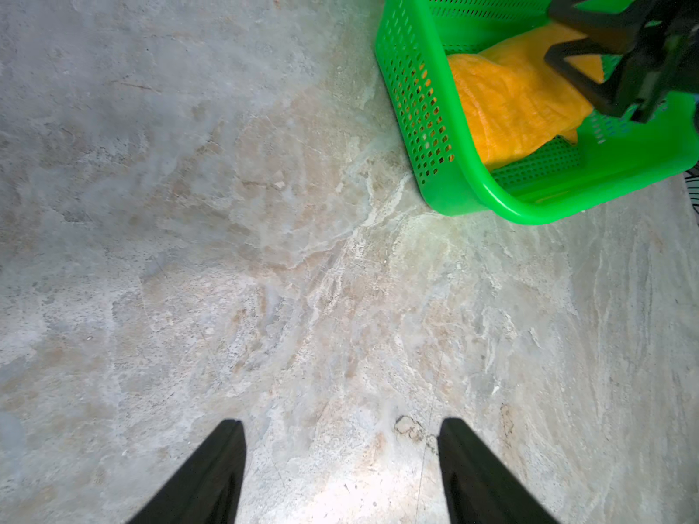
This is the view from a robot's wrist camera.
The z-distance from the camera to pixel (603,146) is 38.1 cm.
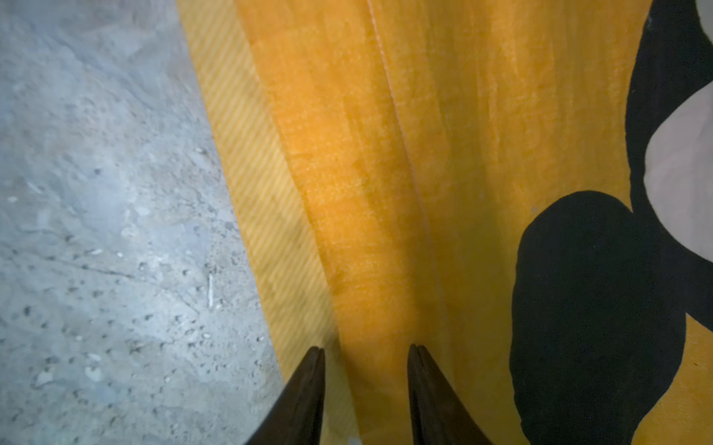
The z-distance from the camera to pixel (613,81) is 12.0 cm.
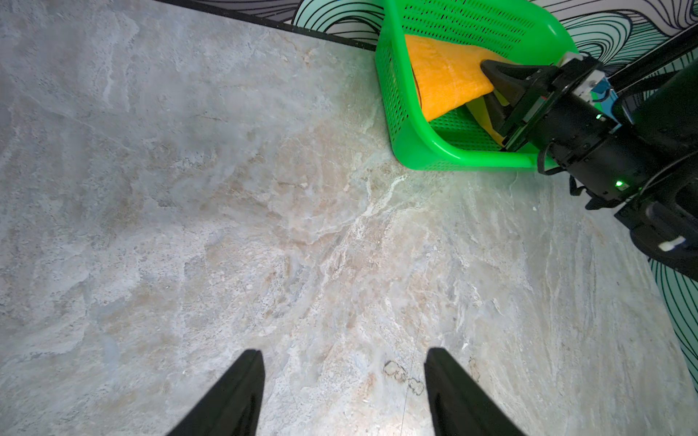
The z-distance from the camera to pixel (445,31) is 38.9 cm.
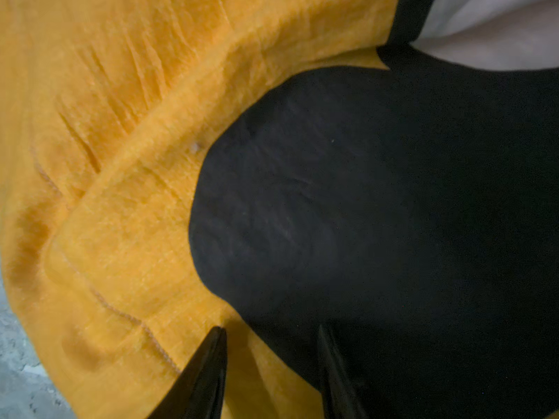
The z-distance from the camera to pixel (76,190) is 9.4 cm.
